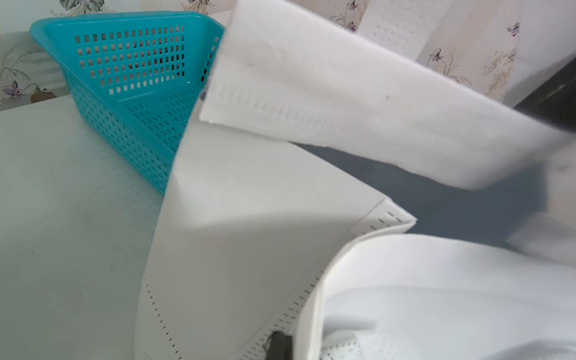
### Tell me how far into the scene the point at (310, 357) sits, measured from the camera.
6.8 centimetres.

### Give me the range from the camera to the point at (284, 29).
6.6 centimetres.

### Of the two, the point at (250, 36) and the point at (532, 276), which is closest to the camera?
The point at (250, 36).

### Between the point at (254, 51) and the point at (3, 163), which is at greater depth?
The point at (3, 163).

### What depth would a depth sensor at the camera report for the point at (302, 46)?
6.9 centimetres.

### How distant is the point at (3, 163) from the point at (302, 46)?
40.2 centimetres.

### I need the actual distance from the point at (250, 36) to the point at (532, 276), not the on-screen one.
11.3 centimetres.

